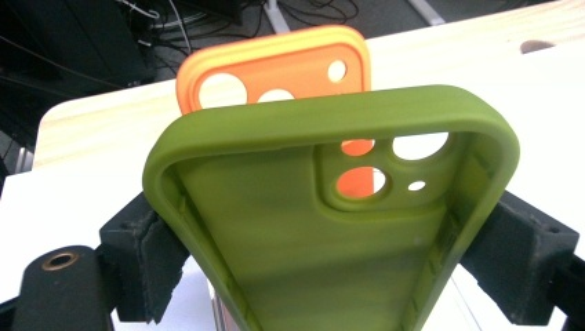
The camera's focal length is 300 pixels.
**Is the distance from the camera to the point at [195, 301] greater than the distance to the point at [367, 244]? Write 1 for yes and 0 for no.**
1

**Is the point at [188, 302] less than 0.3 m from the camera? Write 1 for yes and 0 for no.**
1

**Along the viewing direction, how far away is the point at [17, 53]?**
approximately 0.926 m

